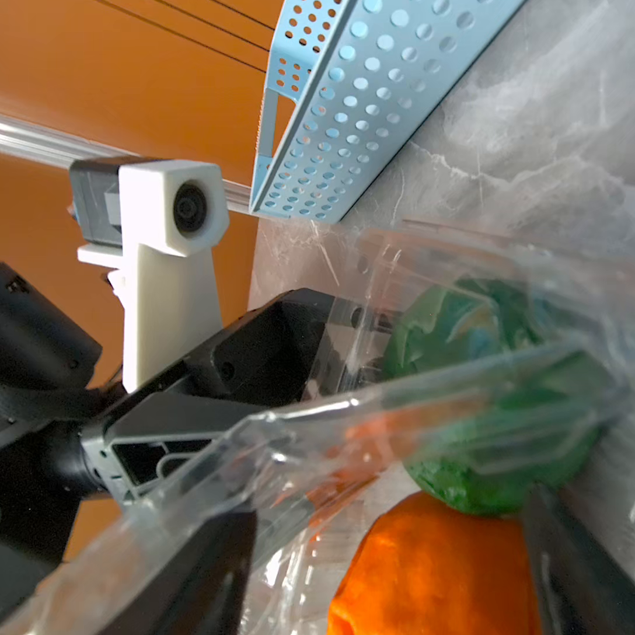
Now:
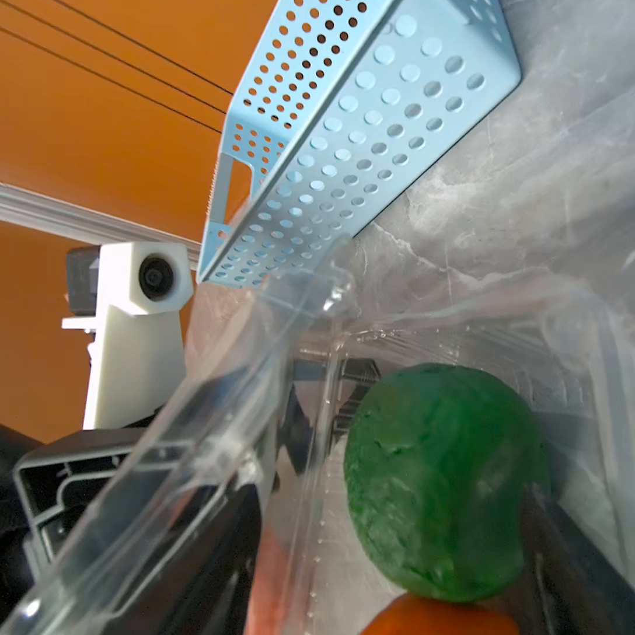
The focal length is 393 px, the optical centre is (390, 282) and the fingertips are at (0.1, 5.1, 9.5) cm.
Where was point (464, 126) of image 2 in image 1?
[499, 20]
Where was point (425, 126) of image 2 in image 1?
[455, 23]
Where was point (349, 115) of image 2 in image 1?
[375, 18]
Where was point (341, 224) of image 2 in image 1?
[378, 144]
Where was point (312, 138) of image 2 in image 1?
[340, 47]
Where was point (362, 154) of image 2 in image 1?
[392, 62]
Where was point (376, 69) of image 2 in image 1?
out of view
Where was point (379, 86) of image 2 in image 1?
out of view
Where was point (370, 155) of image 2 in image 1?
[401, 63]
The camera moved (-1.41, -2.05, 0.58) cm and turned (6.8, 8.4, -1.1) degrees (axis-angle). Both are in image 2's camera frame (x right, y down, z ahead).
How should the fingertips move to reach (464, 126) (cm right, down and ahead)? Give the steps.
In image 1: (499, 20)
Lens distortion: small, but non-square pixels can throw off triangulation
Estimated depth ≈ 21.9 cm
Right of the camera ≈ 4.1 cm
Down from the camera ≈ -8.1 cm
Offset = (right, down, depth) − fingertips = (4.1, -8.1, 21.9) − (0.1, 5.1, 9.5) = (4.0, -13.2, 12.4) cm
Between the fingers? no
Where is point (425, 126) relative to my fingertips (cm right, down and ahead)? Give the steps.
In image 1: (455, 23)
Lens distortion: small, but non-square pixels can throw off triangulation
Estimated depth ≈ 21.6 cm
Right of the camera ≈ 1.9 cm
Down from the camera ≈ -8.0 cm
Offset = (right, down, depth) − fingertips = (1.9, -8.0, 21.6) − (0.1, 5.1, 9.5) = (1.8, -13.1, 12.1) cm
Between the fingers? no
